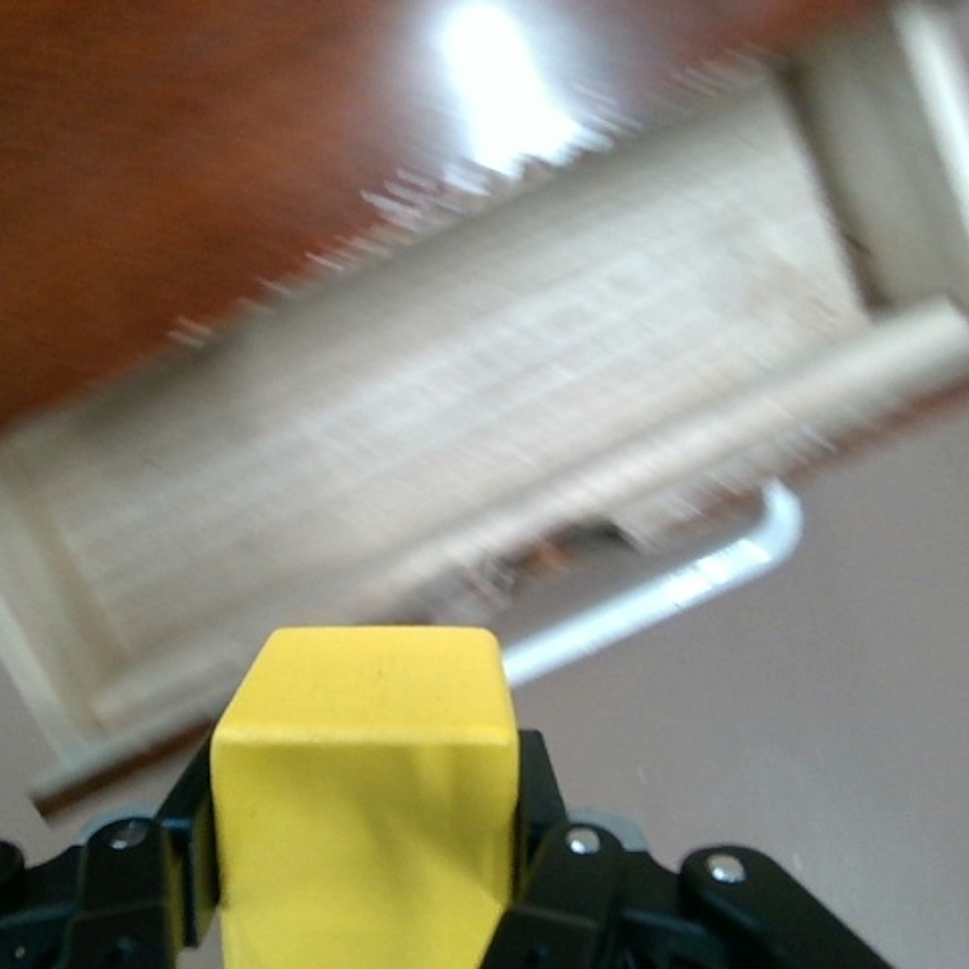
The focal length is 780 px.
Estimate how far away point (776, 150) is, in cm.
26.8
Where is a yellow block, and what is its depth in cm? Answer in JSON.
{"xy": [362, 741], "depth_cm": 12.9}
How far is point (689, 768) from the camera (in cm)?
42.7
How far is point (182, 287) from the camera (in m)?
0.181
